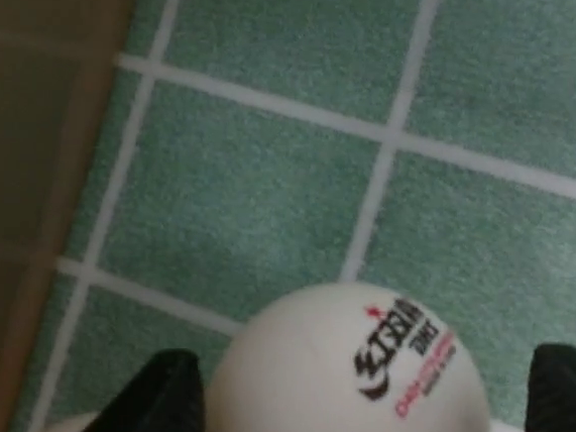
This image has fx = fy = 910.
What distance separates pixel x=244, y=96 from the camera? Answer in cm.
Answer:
17.2 centimeters.
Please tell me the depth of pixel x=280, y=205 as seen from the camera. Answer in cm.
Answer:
It's roughly 16.7 centimeters from the lens.
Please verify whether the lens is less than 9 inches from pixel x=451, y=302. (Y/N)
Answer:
Y.
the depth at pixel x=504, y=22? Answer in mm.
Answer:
It's 157 millimeters away.
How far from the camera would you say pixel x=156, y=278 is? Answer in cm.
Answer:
The camera is 17.4 centimeters from pixel x=156, y=278.
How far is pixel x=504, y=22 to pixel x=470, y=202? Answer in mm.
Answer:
Close to 32 millimeters.
